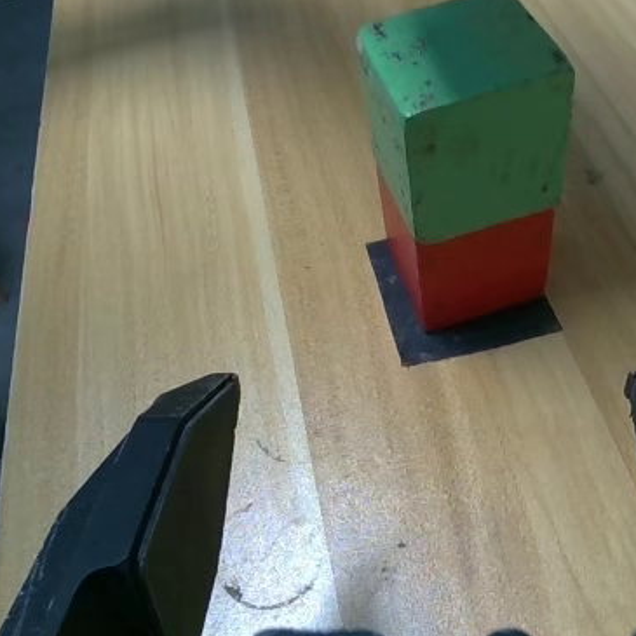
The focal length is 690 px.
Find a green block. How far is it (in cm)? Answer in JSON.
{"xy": [466, 79], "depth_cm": 15.5}
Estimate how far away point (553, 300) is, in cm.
21.4
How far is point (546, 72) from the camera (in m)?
0.153
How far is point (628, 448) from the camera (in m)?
0.181
